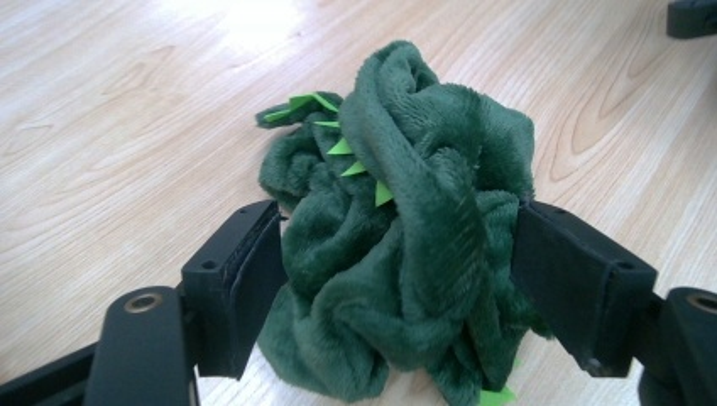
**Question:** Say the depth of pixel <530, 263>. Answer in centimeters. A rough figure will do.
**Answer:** Approximately 9 cm

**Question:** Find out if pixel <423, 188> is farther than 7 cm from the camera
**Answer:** Yep

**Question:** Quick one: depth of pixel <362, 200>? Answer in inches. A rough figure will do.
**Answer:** Approximately 6 in

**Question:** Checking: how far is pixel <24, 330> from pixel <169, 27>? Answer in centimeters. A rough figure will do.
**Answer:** Approximately 22 cm

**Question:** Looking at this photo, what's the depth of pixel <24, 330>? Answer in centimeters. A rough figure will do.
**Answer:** Approximately 19 cm

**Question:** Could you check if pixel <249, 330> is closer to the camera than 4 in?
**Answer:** Yep

